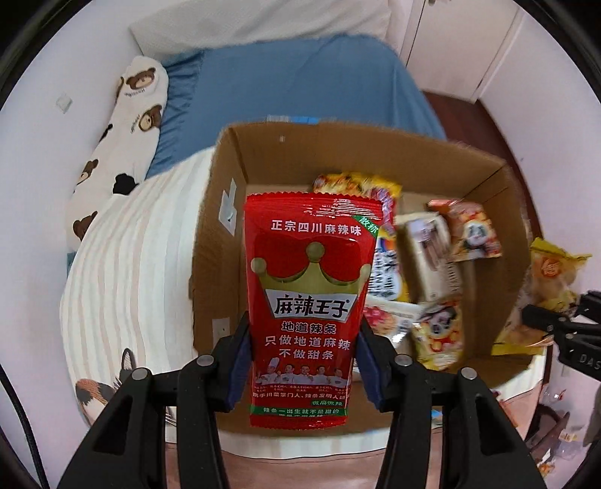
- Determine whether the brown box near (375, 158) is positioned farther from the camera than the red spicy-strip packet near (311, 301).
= Yes.
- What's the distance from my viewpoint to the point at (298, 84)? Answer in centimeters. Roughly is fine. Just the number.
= 72
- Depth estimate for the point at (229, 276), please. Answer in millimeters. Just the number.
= 210
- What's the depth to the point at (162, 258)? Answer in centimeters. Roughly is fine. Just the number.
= 25
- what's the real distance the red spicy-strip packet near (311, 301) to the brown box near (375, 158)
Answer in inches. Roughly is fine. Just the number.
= 7
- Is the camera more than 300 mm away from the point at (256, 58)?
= Yes.
